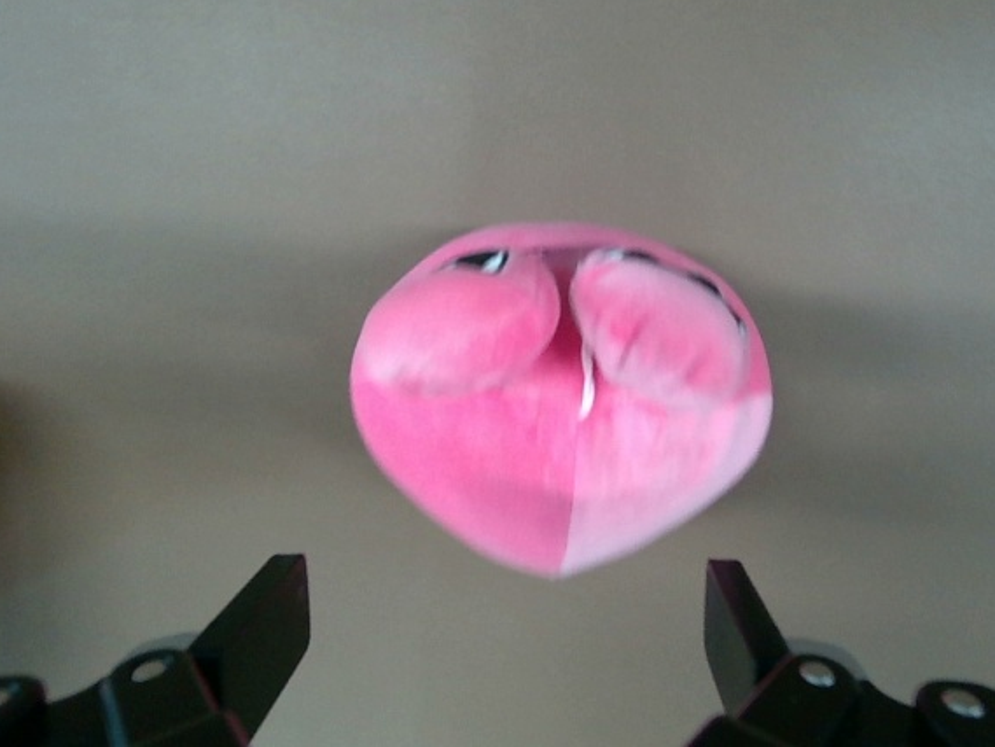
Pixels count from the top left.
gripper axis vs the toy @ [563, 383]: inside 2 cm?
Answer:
No
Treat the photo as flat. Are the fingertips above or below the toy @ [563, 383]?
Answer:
Below
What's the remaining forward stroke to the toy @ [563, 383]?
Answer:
5.3 cm
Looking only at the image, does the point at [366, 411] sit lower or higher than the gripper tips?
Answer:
Higher
